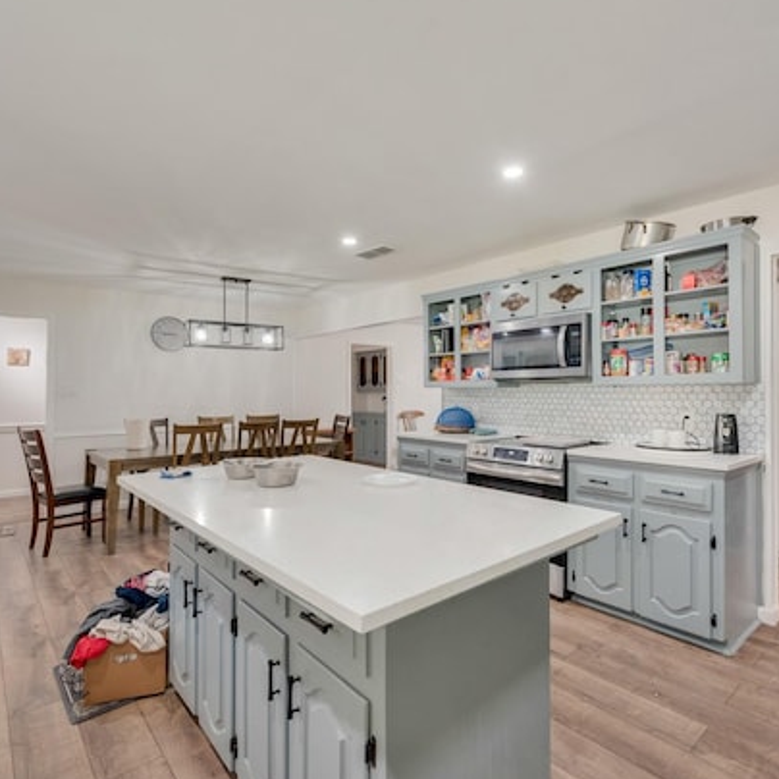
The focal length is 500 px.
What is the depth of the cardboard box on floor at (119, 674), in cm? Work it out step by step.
Opposite edges: (82, 674), (167, 674)
True size: about 35.9 cm
Apparent size = 167 - 82 = 85 px
Depth = focal length * true size / apparent size = 500 * 35.9 / 85 = 211.2 cm
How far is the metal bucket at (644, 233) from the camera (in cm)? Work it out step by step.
Opposite edges: (622, 234), (674, 234)
True size: about 32.4 cm
Apparent size = 674 - 622 = 52 px
Depth = focal length * true size / apparent size = 500 * 32.4 / 52 = 311.5 cm
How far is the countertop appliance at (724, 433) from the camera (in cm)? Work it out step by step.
Opposite edges: (726, 413), (726, 454)
True size: about 23.7 cm
Apparent size = 454 - 413 = 41 px
Depth = focal length * true size / apparent size = 500 * 23.7 / 41 = 289.0 cm
